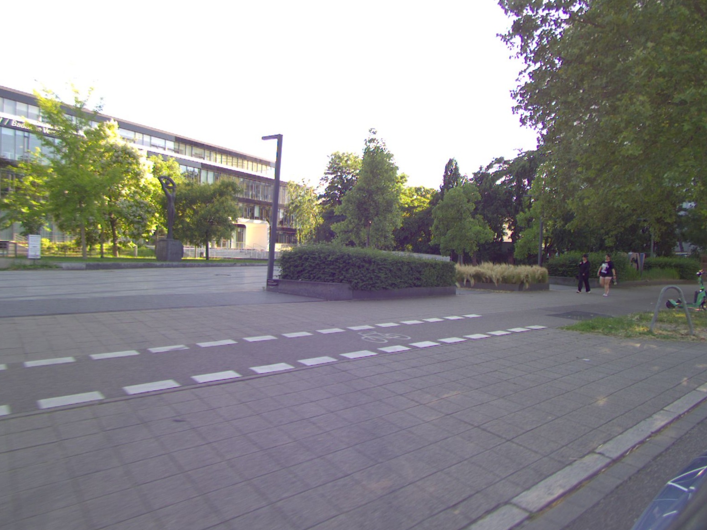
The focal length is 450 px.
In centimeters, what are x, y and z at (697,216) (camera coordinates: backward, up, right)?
(-4618, 449, 3295)

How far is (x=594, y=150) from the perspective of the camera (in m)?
14.1

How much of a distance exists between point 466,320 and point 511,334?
4.58 feet

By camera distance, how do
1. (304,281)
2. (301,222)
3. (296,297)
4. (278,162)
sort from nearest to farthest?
(296,297)
(304,281)
(278,162)
(301,222)

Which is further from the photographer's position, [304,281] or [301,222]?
[301,222]

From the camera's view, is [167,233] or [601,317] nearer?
[601,317]

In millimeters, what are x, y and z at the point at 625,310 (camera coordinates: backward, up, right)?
(-12779, -1160, 7269)

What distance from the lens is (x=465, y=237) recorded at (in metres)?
29.6

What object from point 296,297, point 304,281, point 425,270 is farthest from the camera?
point 425,270

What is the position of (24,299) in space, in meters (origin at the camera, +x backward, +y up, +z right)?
(-9.23, -0.71, -7.08)

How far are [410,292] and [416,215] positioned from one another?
4149 centimetres

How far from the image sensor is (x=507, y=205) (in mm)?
49807

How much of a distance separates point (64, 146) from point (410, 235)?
40.6m

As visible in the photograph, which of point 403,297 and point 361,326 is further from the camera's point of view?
point 403,297

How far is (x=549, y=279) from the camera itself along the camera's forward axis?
20080mm

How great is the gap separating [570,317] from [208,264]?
65.1 feet

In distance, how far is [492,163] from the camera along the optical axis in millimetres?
56935

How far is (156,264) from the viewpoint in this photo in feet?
74.1

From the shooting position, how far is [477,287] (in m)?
18.1

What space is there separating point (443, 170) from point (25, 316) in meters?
48.2

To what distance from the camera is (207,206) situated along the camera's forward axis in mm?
27826

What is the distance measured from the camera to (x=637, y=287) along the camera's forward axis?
22.1 metres

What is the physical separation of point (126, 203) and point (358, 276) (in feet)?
69.2
